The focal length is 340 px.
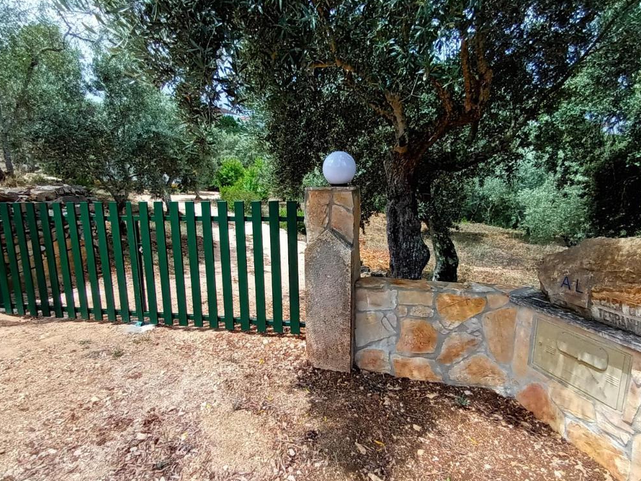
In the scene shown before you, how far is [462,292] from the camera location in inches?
92.3

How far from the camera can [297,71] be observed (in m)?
2.91

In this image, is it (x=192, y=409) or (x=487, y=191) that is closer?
(x=192, y=409)

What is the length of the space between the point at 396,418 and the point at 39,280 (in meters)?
4.07

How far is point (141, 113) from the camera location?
6869 mm

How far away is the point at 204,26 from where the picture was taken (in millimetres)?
2277

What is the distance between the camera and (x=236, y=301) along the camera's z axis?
15.0 ft

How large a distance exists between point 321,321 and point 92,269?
263cm

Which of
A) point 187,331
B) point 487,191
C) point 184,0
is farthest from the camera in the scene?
point 487,191

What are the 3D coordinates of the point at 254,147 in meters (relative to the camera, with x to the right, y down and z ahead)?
(-1.32, -1.84, 6.83)

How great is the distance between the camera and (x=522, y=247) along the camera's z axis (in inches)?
376

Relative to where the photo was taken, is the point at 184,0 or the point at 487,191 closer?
the point at 184,0

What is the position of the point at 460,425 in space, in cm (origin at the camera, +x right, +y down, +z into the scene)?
(87, 115, 209)

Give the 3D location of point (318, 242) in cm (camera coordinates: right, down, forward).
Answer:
(-1, 1, 252)

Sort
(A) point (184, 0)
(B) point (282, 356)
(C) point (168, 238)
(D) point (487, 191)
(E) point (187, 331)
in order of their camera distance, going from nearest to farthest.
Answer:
1. (A) point (184, 0)
2. (B) point (282, 356)
3. (E) point (187, 331)
4. (C) point (168, 238)
5. (D) point (487, 191)

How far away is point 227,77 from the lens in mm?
2712

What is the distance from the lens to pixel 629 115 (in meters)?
4.72

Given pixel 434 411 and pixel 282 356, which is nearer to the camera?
pixel 434 411

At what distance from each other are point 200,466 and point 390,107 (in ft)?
11.8

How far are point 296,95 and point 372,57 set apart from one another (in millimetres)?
814

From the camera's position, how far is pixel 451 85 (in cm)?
339

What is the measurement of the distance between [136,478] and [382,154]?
449 cm

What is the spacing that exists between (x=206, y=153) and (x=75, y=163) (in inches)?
99.1
